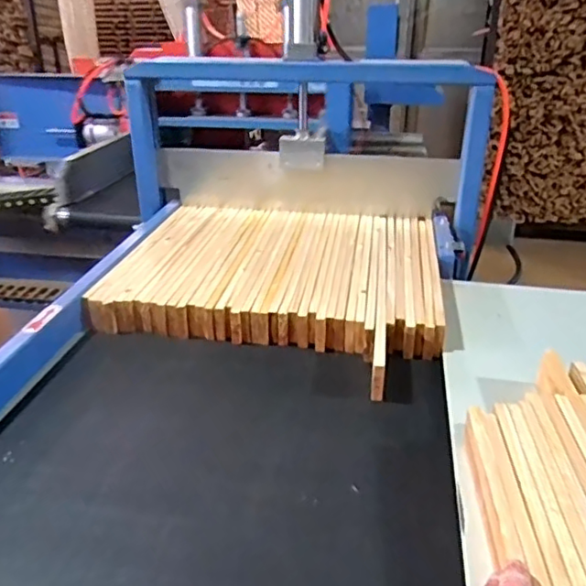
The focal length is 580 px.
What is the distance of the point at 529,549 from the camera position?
507mm

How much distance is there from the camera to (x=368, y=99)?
8.898 ft

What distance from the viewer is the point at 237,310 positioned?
36.72 inches

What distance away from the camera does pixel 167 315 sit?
0.95 m

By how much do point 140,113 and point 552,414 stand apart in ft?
3.44

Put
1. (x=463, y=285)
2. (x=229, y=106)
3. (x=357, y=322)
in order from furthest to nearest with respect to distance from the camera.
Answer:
1. (x=229, y=106)
2. (x=463, y=285)
3. (x=357, y=322)

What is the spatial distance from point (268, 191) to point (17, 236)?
1220 millimetres

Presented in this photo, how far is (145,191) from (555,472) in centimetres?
107.8

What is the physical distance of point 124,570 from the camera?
1.878 feet

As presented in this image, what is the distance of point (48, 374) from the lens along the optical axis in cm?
87.5

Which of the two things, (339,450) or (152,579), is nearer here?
(152,579)

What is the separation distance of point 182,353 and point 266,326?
0.14 meters

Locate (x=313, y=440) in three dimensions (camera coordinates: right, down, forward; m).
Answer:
(0.026, 0.189, 0.736)

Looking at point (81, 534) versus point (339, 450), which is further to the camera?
point (339, 450)

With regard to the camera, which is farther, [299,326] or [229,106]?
[229,106]

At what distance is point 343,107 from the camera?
1.94 metres

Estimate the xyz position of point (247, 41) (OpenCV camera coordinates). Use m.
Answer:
(-0.158, -0.876, 2.011)

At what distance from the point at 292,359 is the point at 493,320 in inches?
13.66

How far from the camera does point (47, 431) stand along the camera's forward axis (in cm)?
75.8

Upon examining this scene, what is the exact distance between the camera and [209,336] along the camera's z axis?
0.95 m

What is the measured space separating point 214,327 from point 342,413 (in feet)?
0.90

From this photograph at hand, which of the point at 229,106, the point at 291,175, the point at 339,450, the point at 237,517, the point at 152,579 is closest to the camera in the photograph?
the point at 152,579

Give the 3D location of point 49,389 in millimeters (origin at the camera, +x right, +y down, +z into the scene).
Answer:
(-360, 143, 854)
